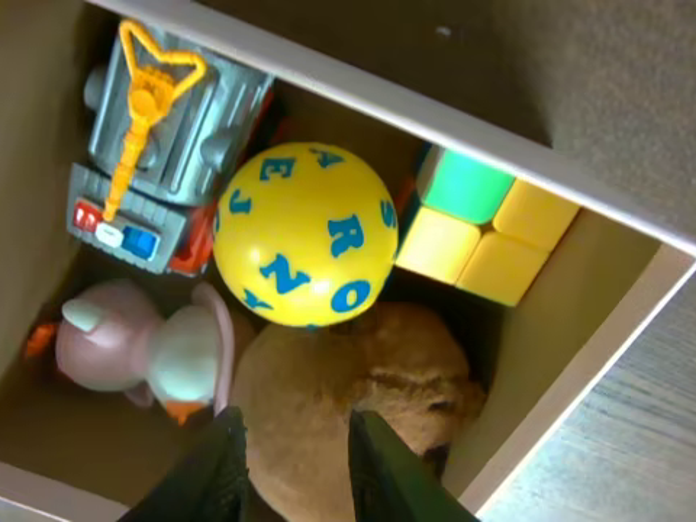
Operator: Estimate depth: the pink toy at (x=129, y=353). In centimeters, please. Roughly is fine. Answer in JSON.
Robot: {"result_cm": 21}
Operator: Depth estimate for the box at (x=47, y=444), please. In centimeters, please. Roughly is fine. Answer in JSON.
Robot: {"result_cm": 20}
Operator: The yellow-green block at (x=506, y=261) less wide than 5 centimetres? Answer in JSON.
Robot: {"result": true}
